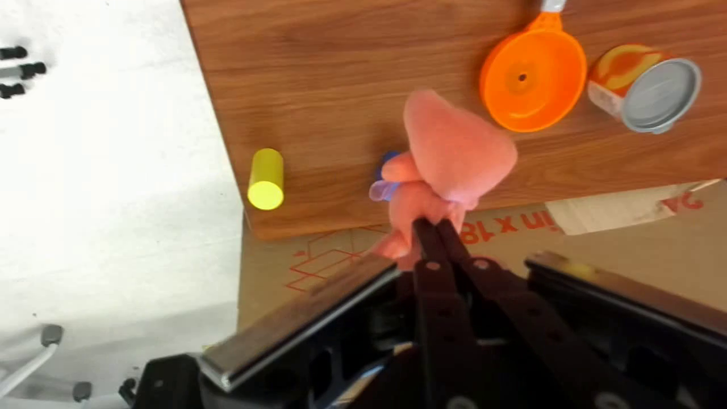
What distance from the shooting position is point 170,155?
134.3cm

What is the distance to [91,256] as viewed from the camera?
1.54 meters

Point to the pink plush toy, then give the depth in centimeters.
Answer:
(458, 147), 15.9 centimeters

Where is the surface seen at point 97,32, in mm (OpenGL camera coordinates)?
(-701, 456, -1093)

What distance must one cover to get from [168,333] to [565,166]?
1851mm

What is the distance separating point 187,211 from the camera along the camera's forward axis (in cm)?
147.6

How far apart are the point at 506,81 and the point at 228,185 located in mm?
1214

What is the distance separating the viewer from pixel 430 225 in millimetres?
163

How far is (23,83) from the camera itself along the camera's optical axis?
1.16 meters

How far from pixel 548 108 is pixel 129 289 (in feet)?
5.68

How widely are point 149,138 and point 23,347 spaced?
1.22 meters

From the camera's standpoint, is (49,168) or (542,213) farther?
(49,168)

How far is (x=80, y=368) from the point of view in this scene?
6.220 ft

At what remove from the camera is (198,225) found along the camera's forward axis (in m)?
1.51

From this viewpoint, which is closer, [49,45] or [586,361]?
[586,361]

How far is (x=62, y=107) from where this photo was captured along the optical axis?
1.21 m

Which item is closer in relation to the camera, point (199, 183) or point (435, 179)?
point (435, 179)

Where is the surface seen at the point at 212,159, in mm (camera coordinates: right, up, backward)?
(-498, 151, -1364)
